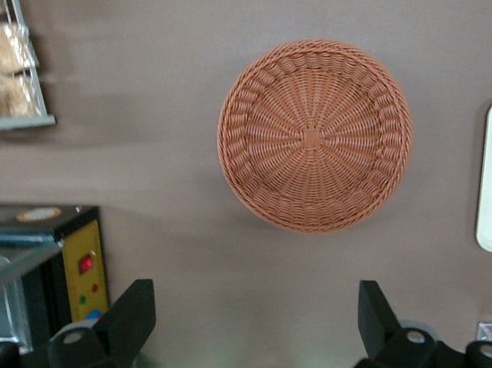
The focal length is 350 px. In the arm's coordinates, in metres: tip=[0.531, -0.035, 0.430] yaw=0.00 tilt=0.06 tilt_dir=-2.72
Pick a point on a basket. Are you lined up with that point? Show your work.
Basket: at (314, 135)
Where the gripper would land: (290, 158)
Gap right in the picture ≈ 0.038 m
Gap up in the picture ≈ 0.038 m
Picture right, in the arm's axes = (cos(yaw), sin(yaw)) = (cos(0.00), sin(0.00)) = (1.000, 0.000)
Picture up, in the arm's axes = (-sin(yaw), cos(yaw)) = (0.000, 1.000)
Move = gap right × picture right + gap up × picture up = 0.038 × (1.000, 0.000) + 0.038 × (0.000, 1.000) = (0.038, 0.038) m
Goal = tip + move = (0.531, -0.035) + (0.038, 0.038) = (0.569, 0.003) m
Distance to move = √(0.038² + 0.038²) = 0.054 m
Lined up (within 0.02 m)? 0.054 ≥ 0.02, so no
